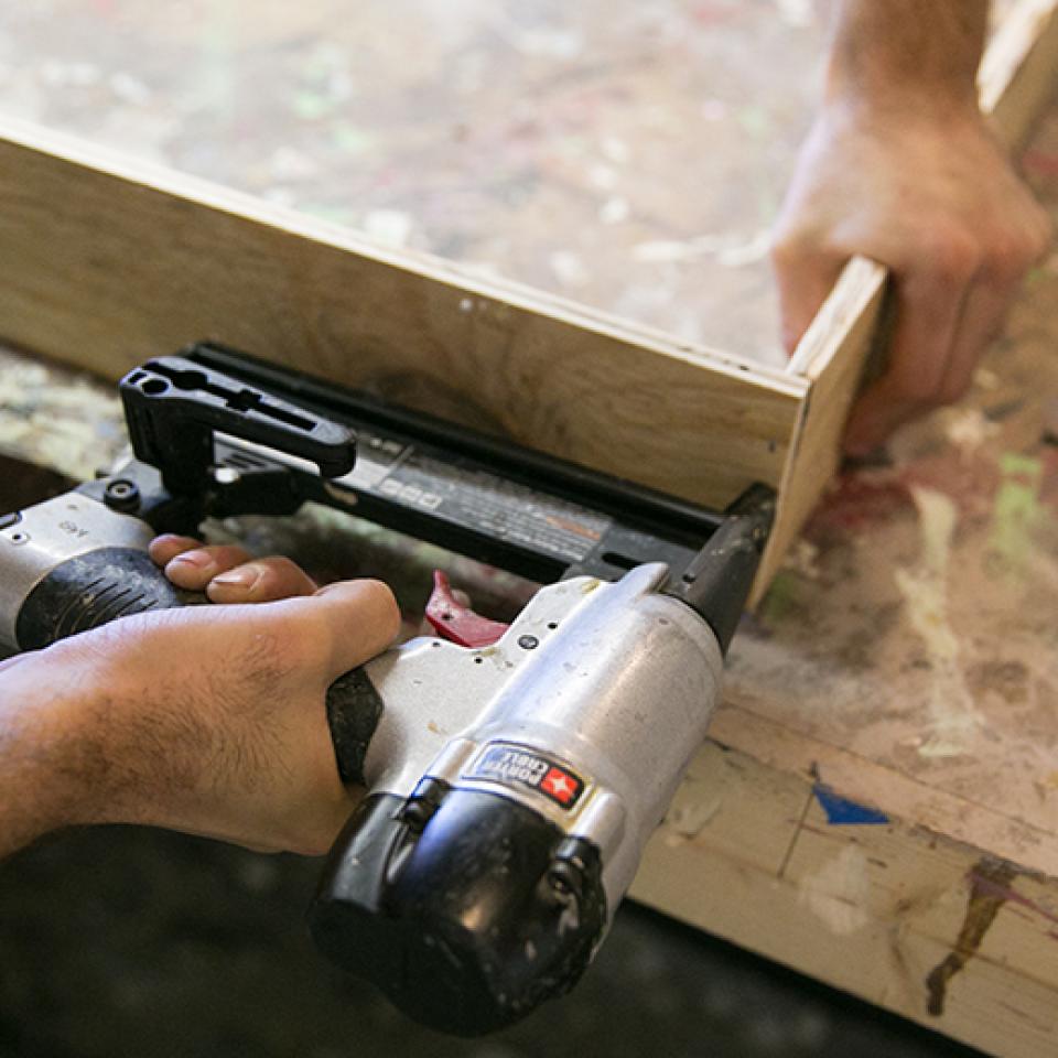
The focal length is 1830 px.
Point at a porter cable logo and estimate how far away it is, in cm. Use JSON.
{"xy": [527, 772], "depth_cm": 45.6}
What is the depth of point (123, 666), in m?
0.48
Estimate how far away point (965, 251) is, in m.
0.63
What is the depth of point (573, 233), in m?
0.77
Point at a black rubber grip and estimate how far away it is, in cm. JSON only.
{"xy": [151, 591], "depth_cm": 52.2}
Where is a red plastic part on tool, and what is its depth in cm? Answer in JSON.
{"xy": [459, 617], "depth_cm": 52.5}
